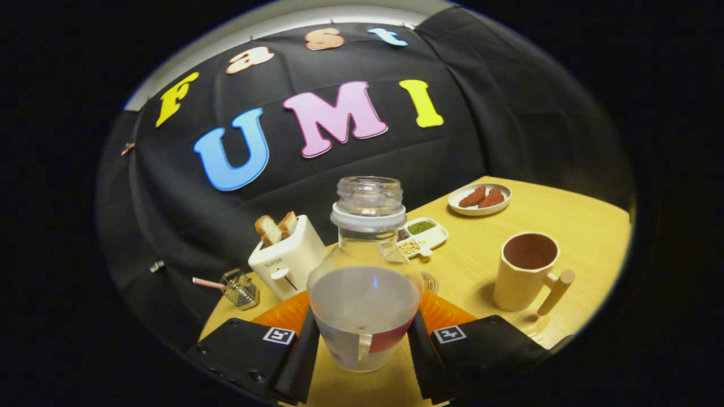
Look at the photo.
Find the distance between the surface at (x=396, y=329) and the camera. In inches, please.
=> 3.2 in
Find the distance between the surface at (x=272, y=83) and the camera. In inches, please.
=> 19.4 in
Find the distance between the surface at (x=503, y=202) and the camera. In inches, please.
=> 16.7 in
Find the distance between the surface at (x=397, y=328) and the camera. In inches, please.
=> 3.1 in
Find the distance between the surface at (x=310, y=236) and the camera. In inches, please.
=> 13.0 in
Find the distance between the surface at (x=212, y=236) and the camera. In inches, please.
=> 20.1 in
